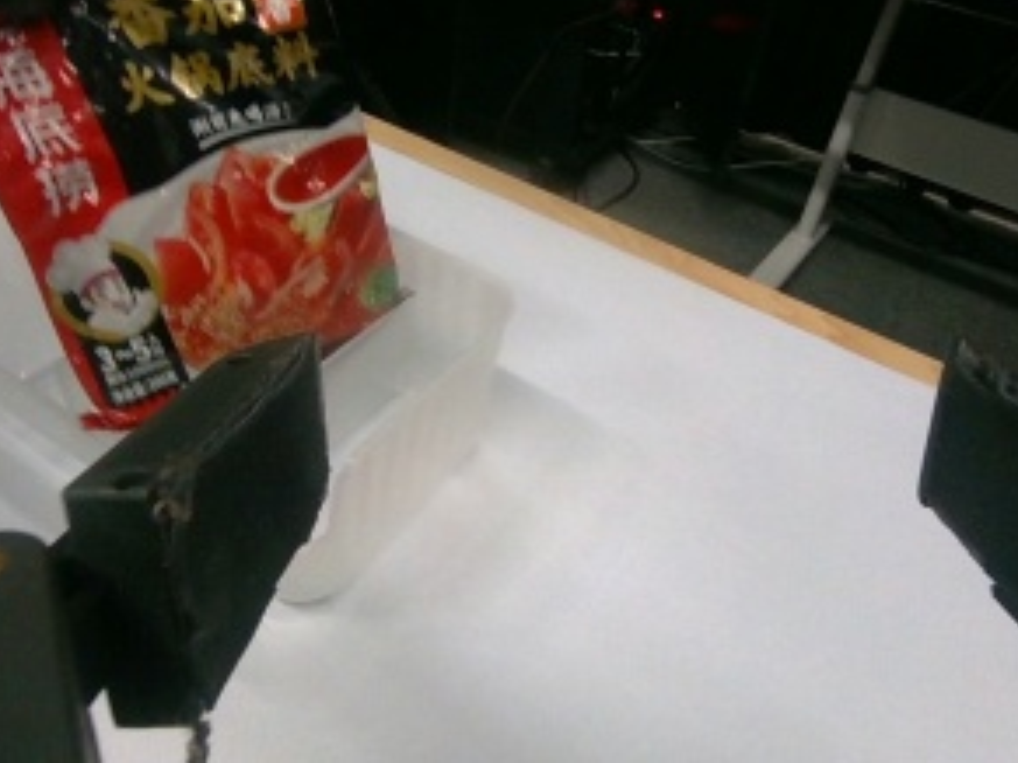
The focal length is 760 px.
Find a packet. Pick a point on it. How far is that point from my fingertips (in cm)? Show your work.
Where the fingertips would meet: at (607, 400), depth ≈ 11.2 cm
Packet: at (155, 120), depth ≈ 27.1 cm
Ahead = object depth - fingertip depth = 27.1 - 11.2 = 15.9 cm
Right of the fingertips ≈ -14.9 cm
Down from the fingertips ≈ -8.9 cm
Distance = sqrt(ahead^2 + right^2 + down^2) = sqrt(15.9^2 + (-14.9)^2 + (-8.9)^2) = 23.5 cm
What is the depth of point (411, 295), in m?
0.37
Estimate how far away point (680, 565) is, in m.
0.35
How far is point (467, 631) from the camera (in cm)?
31.0
